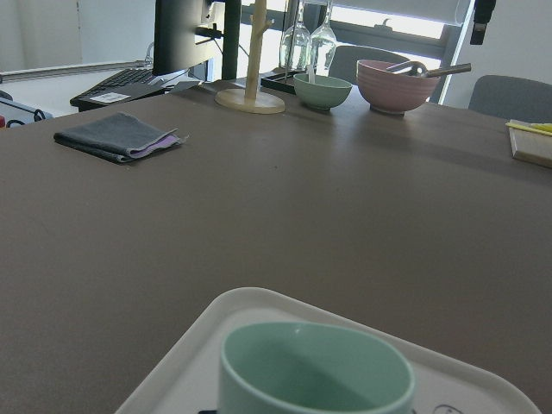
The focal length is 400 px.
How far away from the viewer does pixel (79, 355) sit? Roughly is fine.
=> Close to 25 centimetres.
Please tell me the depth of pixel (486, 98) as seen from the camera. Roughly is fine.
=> 198 centimetres from the camera.
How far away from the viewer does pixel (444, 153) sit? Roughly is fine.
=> It's roughly 73 centimetres from the lens.
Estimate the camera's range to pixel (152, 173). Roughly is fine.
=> That's 49 centimetres.
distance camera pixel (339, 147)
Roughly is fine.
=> Approximately 67 centimetres.
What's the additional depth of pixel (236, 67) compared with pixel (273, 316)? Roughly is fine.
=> 78 centimetres, approximately.
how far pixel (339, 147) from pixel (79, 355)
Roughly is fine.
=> The distance is about 52 centimetres.
